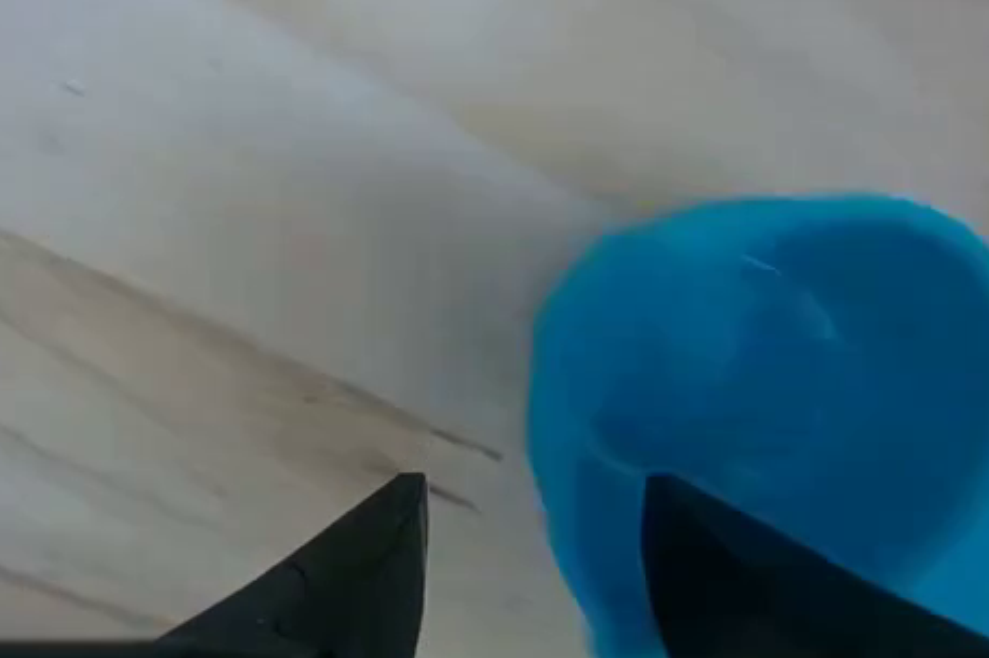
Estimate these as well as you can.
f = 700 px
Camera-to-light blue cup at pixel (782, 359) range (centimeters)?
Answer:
Roughly 12.2 cm.
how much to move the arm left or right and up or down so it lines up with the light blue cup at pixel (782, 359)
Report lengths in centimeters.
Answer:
Move 4.3 cm to the right and 1.7 cm up to align with the light blue cup at pixel (782, 359).
